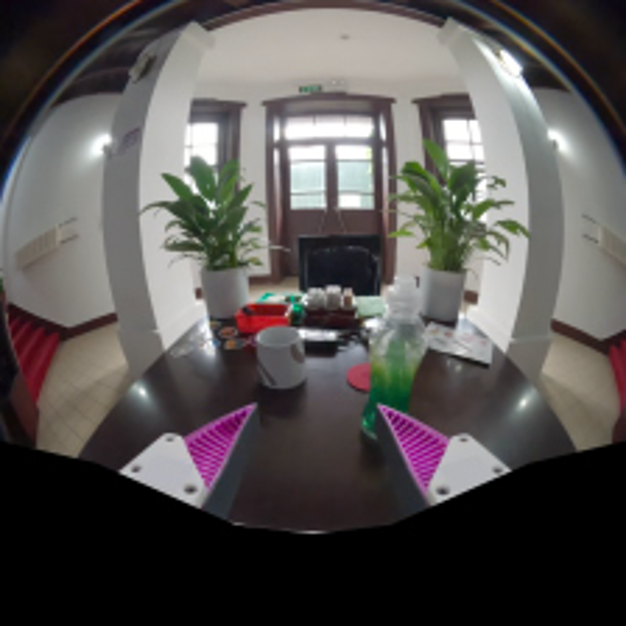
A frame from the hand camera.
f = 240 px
which farther the bottle at pixel (x=398, y=345) or the patterned booklet ... the patterned booklet
the white cup at pixel (x=278, y=347)_width ... 3.1 inches
